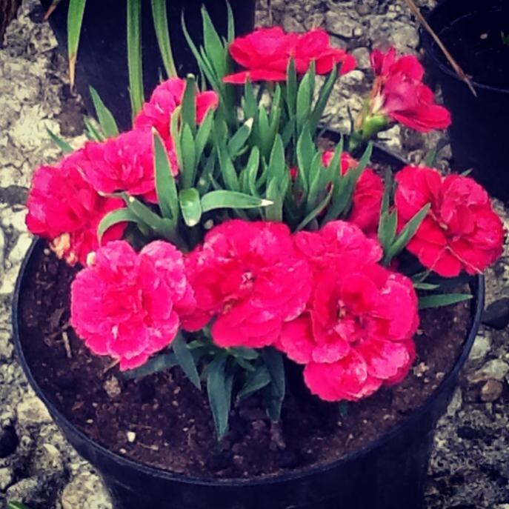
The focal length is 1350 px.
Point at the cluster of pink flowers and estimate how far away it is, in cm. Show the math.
Position in the image: (102, 176)
Edges: (41, 235), (213, 92)
Apparent span = sqrt((213 - 41)**2 + (235 - 92)**2) = 224 px
Real span ~ 7.8 cm
Depth = focal length * real span / apparent span = 1350 * 7.8 / 224 = 47.0 cm
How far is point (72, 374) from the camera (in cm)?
55.1
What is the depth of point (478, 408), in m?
0.676
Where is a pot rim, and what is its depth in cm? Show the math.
Position in the image: (267, 478)
Edges: (45, 401), (456, 375)
Apparent span = sqrt((456 - 45)**2 + (401 - 375)**2) = 412 px
Real span ~ 15.8 cm
Depth = focal length * real span / apparent span = 1350 * 15.8 / 412 = 51.8 cm
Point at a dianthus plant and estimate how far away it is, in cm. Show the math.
Position in the image: (260, 226)
Edges: (30, 230), (497, 218)
Apparent span = sqrt((497 - 30)**2 + (230 - 218)**2) = 467 px
Real span ~ 16.4 cm
Depth = focal length * real span / apparent span = 1350 * 16.4 / 467 = 47.4 cm
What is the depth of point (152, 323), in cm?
43.4
